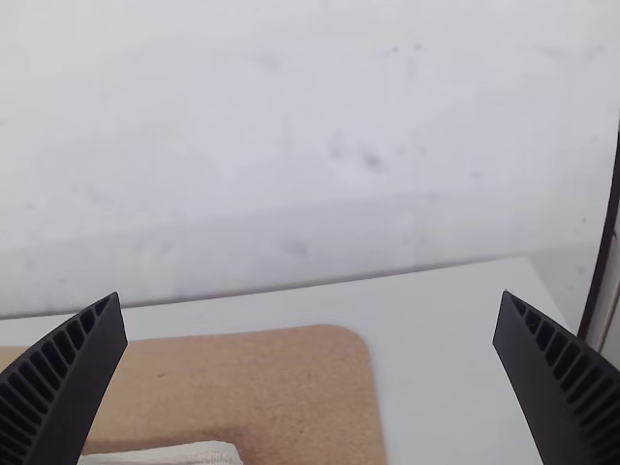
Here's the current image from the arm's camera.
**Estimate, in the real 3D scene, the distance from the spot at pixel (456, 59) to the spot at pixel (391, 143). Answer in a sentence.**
The actual distance between the spot at pixel (456, 59) and the spot at pixel (391, 143) is close to 6.2 in.

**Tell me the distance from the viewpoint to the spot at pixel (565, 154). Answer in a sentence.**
Relative to the camera, the spot at pixel (565, 154) sits at a depth of 30.1 in.

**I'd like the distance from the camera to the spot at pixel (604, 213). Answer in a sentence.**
Seen from the camera, the spot at pixel (604, 213) lies at a depth of 32.9 in.

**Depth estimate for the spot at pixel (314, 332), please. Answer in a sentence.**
The spot at pixel (314, 332) is at a depth of 18.0 in.

